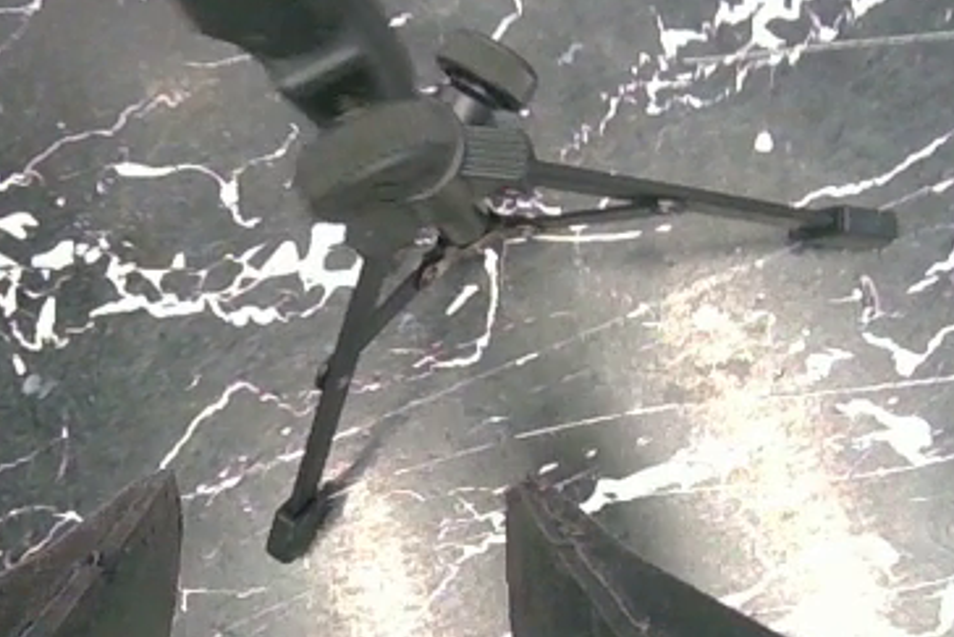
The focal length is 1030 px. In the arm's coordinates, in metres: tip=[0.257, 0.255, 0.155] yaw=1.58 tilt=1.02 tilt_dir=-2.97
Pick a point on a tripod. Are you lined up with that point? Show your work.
Tripod: pixel (402, 171)
Where the gripper would land if it went straight down: (475, 502)
Offset right in the image ≈ 0.010 m (as if seen from straight overhead; perspective puts the point's pixel left of the landing spot)
Offset up in the image ≈ 0.047 m
Image right, in the arm's axes = (cos(yaw), sin(yaw)) = (cos(1.58), sin(1.58)) = (-0.009, 1.000)
Image up, in the arm's axes = (-sin(yaw), cos(yaw)) = (-1.000, -0.009)
Move = offset right × image right + offset up × image up = 0.010 × (-0.009, 1.000) + 0.047 × (-1.000, -0.009) = (-0.047, 0.010) m
Target = tip + move = (0.257, 0.255) + (-0.047, 0.010) = (0.210, 0.265) m
Length of the move = √((-0.047)² + 0.010²) = 0.048 m
Lined up (within 0.02 m)? 0.048 ≥ 0.02, so no
